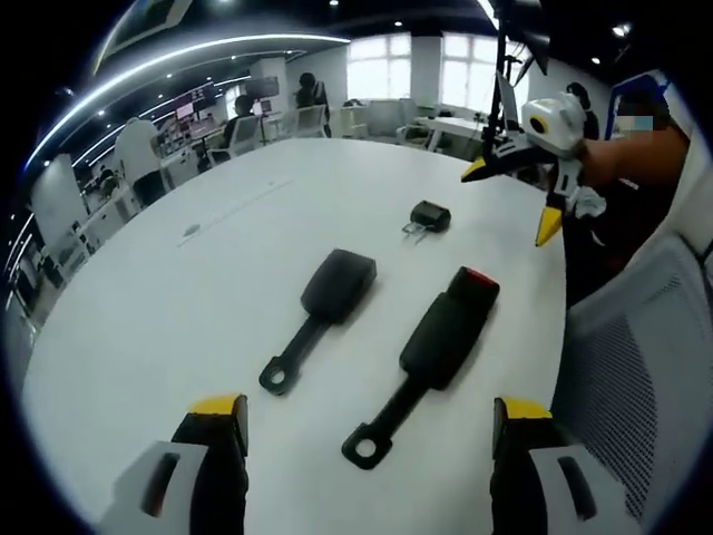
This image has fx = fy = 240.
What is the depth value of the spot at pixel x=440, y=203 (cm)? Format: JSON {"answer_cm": 37.2}
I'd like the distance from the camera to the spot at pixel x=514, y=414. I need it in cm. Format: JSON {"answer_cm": 7.4}
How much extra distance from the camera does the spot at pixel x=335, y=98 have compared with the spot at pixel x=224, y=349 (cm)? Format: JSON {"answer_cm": 363.8}
